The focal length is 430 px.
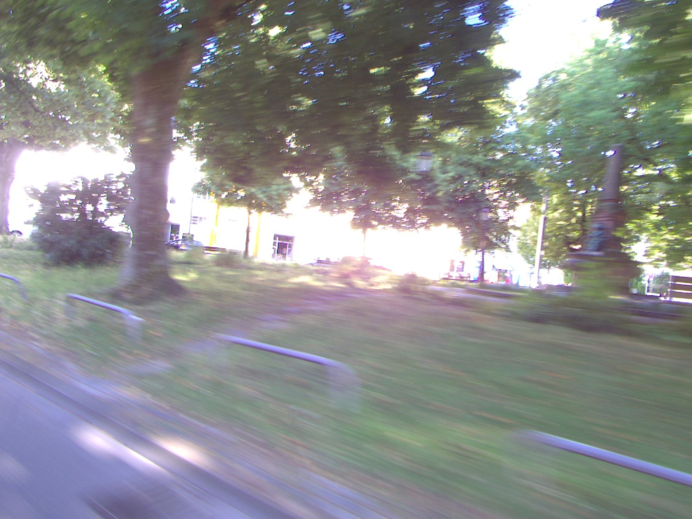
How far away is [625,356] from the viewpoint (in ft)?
16.7

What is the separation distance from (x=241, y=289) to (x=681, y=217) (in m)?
20.2

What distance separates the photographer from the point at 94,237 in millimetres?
10697

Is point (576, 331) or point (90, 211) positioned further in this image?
point (90, 211)

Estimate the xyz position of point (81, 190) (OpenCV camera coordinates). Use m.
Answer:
(-6.36, -1.58, 10.50)

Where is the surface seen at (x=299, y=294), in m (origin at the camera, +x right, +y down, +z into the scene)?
(-0.93, 0.67, 8.54)

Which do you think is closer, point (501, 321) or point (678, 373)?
point (678, 373)

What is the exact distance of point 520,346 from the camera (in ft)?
17.9

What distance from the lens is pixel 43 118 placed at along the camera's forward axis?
16.0 meters

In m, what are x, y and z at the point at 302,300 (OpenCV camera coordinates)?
(-0.81, 0.76, 8.08)

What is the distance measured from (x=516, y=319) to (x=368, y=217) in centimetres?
1595

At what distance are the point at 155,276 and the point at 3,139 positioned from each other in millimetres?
20392

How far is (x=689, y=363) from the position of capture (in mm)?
4870

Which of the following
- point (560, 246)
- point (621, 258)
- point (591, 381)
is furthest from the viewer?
point (560, 246)

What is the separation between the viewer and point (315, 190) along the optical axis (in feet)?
86.7

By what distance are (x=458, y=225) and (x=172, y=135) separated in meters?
19.7

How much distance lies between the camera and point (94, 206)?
1108 centimetres

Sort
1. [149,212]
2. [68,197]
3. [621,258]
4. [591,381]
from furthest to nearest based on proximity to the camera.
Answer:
[621,258]
[68,197]
[149,212]
[591,381]

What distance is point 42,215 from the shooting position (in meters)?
10.5

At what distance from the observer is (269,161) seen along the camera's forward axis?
899cm

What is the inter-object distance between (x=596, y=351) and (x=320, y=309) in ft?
13.8

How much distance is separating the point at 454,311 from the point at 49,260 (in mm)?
9576
